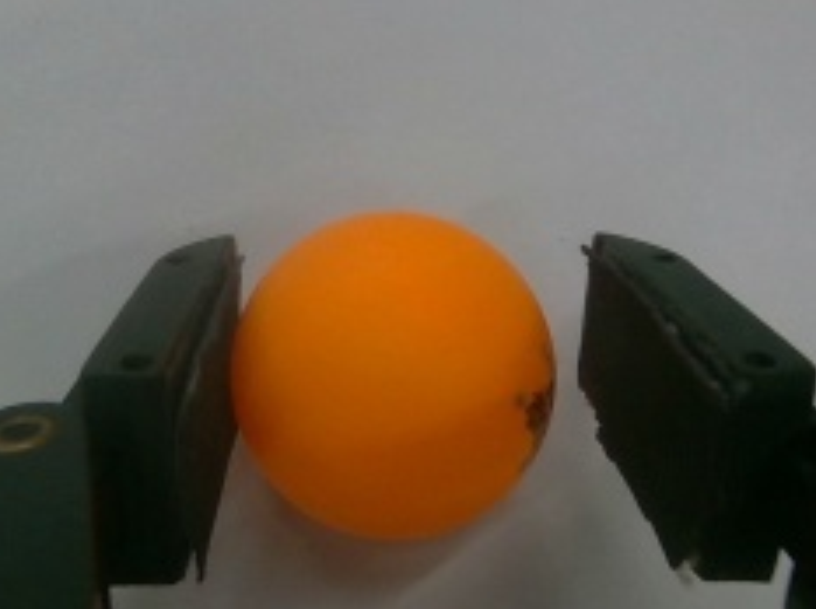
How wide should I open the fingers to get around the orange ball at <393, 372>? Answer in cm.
It measures about 3.2 cm.

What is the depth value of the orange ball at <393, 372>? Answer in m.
0.078 m, roughly.

